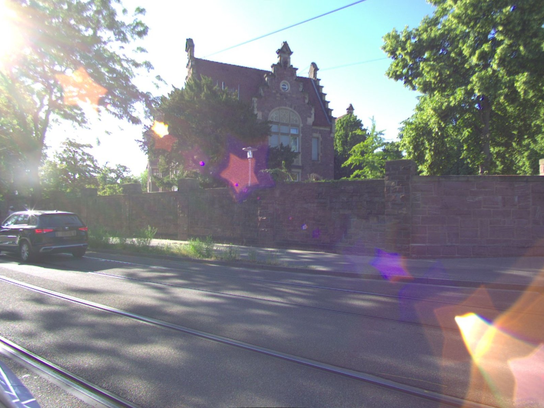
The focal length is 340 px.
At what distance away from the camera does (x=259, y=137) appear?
19.3 metres

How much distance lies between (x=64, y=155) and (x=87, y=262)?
39918 millimetres

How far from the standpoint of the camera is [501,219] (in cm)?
948

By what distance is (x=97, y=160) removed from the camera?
46.9 m

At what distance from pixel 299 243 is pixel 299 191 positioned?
1.75 meters

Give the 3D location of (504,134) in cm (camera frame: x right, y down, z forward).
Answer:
(1309, -379, 1915)

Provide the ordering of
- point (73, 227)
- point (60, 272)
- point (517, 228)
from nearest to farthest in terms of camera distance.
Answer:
point (60, 272), point (517, 228), point (73, 227)

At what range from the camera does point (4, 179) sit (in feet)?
131

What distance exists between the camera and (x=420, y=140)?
16.8 meters

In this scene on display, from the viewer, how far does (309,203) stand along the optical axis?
11615 millimetres

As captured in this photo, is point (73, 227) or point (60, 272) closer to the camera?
point (60, 272)

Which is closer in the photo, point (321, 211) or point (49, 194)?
point (321, 211)

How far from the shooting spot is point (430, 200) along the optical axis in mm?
9520

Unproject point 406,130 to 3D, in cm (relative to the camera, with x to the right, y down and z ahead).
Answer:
(810, -431, 2052)

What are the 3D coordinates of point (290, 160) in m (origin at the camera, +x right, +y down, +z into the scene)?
(1.15, -2.70, 21.70)

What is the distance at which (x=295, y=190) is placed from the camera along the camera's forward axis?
471 inches

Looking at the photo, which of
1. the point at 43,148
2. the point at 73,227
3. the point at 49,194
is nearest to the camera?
the point at 73,227

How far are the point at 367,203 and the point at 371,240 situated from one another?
1099 millimetres

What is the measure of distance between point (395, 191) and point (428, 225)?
128 centimetres

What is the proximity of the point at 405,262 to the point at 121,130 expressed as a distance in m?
20.2

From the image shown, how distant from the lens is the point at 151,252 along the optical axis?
11.7 metres

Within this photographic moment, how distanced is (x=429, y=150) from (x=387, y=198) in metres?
7.84

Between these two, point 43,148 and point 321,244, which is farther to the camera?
point 43,148
